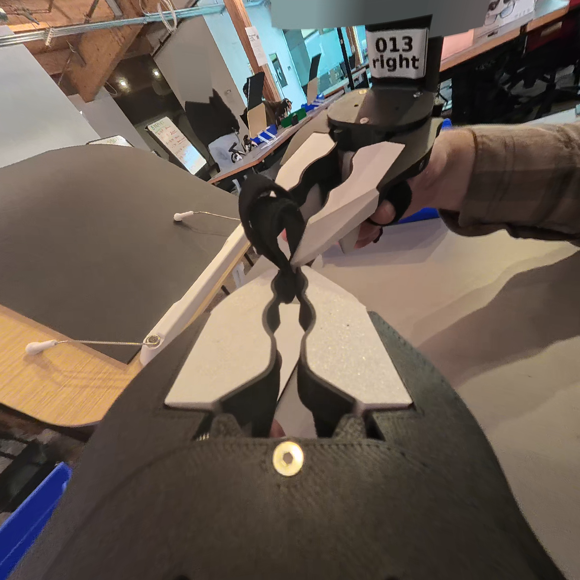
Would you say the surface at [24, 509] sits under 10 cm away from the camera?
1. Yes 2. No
2.
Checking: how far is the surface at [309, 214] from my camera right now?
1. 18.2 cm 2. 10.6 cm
1.
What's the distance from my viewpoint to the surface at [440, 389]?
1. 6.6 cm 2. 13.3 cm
1.
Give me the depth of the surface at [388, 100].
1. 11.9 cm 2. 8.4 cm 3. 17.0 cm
3.
